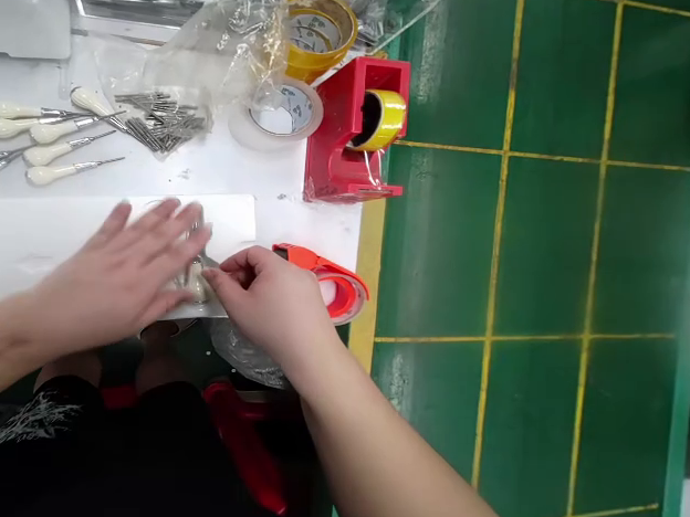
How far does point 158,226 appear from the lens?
0.798 feet

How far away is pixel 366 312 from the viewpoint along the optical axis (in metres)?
0.575

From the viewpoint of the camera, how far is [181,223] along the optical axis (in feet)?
0.837

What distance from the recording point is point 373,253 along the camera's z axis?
0.566 metres

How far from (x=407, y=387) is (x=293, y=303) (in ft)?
1.498

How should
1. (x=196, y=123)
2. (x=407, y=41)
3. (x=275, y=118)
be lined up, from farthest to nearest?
1. (x=407, y=41)
2. (x=275, y=118)
3. (x=196, y=123)

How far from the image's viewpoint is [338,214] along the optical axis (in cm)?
51.4

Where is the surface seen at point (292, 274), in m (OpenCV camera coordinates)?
(-0.039, 0.017, 0.280)

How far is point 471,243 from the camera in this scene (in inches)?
26.36

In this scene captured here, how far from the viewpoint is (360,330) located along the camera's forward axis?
57.6 centimetres

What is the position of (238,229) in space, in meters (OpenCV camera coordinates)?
(-0.102, -0.038, 0.341)

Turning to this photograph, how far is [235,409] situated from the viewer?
105.5cm

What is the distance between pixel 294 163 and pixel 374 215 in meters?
0.159

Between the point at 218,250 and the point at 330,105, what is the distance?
285mm

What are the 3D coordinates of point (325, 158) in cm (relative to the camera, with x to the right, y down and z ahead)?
(-2.1, -16.4, 43.8)

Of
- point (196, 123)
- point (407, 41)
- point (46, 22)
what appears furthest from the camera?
point (407, 41)

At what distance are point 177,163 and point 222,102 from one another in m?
0.116

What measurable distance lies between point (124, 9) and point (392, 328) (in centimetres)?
68.5

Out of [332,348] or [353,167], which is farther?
[353,167]

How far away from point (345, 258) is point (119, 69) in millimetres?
444

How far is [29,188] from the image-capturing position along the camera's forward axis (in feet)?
0.987

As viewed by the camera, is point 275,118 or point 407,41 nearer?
point 275,118
